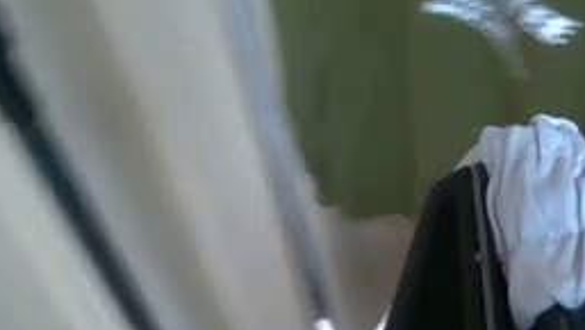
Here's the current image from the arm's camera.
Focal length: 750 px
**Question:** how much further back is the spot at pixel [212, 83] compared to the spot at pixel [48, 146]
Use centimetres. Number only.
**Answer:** 23.0

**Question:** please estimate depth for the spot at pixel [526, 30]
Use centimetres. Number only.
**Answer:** 48.1

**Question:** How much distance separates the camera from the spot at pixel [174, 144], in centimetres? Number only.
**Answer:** 82.6

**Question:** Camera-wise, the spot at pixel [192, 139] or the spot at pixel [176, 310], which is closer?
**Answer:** spot at pixel [192, 139]

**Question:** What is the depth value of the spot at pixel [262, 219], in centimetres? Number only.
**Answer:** 86.2

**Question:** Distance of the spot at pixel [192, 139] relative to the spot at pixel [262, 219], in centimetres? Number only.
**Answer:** 12.3

